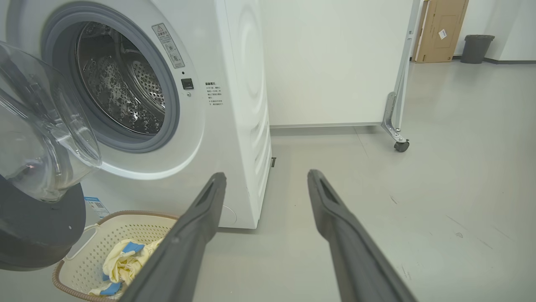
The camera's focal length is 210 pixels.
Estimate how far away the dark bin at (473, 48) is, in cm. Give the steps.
Actual span ≈ 24.7 cm
Edge pixels: (464, 46), (486, 51)
Span in the image = √((486 - 464)² + (51 - 46)²) = 23 px
Depth = focal length × actual span / span in the image = 210 × 24.7 / 23 = 225.5 cm
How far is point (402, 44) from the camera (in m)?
0.876
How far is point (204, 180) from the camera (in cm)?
53.6
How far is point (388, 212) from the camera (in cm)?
66.4
